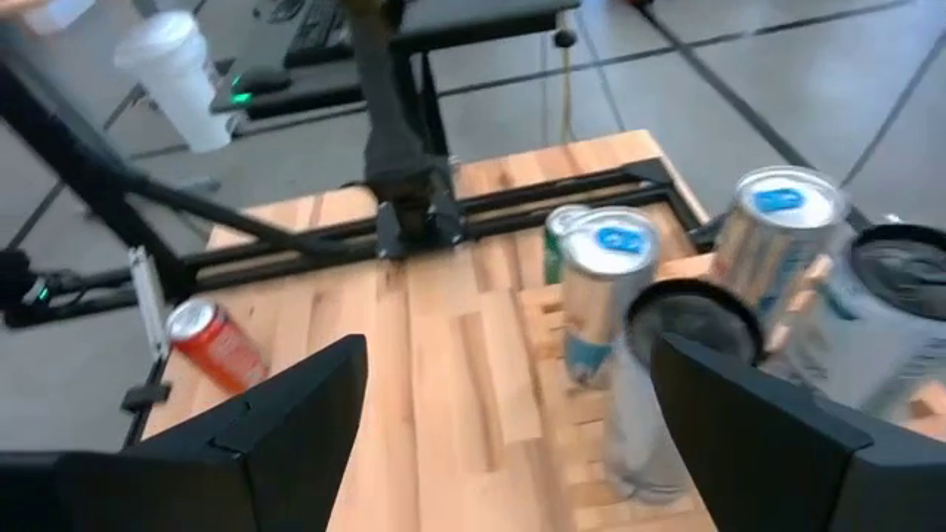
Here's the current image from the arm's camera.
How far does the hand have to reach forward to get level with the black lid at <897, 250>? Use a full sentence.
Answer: The approach-axis offset between the TCP and the black lid at <897, 250> is 10.1 cm.
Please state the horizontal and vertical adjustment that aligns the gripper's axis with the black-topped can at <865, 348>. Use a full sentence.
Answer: The sideways and vertical offset from the gripper's axis to the black-topped can at <865, 348> is 16.0 cm to the right and 4.8 cm down.
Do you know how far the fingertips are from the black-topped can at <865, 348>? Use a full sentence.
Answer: The Euclidean distance from the gripper fingertips to the black-topped can at <865, 348> is 18.7 cm.
